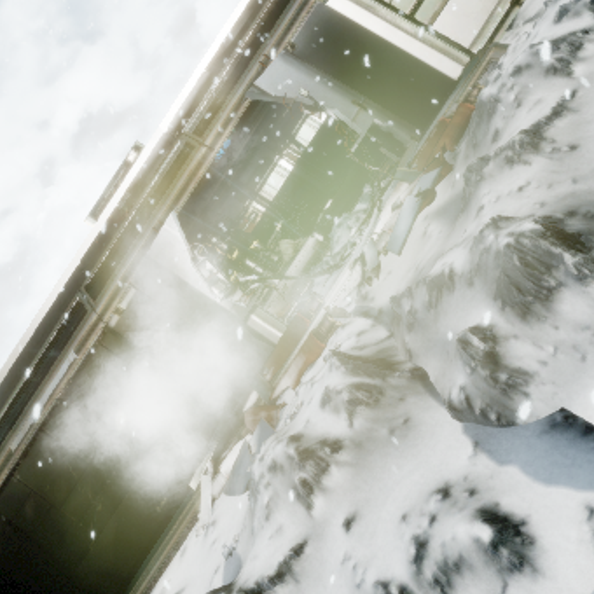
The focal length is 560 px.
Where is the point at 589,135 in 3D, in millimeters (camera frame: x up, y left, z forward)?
(1487, -2553, 5362)

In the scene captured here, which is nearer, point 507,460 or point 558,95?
point 507,460

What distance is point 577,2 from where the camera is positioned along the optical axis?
6211 millimetres

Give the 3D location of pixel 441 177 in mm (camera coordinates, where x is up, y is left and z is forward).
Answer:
(1623, -1845, 7663)

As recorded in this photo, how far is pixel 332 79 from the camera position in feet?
30.0

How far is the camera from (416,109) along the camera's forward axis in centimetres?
946

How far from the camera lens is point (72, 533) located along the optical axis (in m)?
9.66

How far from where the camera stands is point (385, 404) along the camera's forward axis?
5.74 m

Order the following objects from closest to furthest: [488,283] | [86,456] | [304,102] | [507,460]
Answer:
[507,460], [488,283], [304,102], [86,456]

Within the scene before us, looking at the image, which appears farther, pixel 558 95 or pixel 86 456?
pixel 86 456

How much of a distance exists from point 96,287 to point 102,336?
5336 mm

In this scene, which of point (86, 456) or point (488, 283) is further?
point (86, 456)

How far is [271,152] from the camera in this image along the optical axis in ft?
57.0

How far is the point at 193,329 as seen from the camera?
31.5 ft

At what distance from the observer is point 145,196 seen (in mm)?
10649

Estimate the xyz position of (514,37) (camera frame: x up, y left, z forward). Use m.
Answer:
(4.03, -3.30, 8.78)

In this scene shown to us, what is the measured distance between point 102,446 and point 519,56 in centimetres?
833

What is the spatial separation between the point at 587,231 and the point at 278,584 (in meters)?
3.84

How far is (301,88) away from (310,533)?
609 cm

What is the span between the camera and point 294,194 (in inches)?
694

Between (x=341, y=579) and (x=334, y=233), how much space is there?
627 centimetres

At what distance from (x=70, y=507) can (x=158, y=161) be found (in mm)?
6671

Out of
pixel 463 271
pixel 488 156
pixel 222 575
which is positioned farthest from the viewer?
pixel 222 575
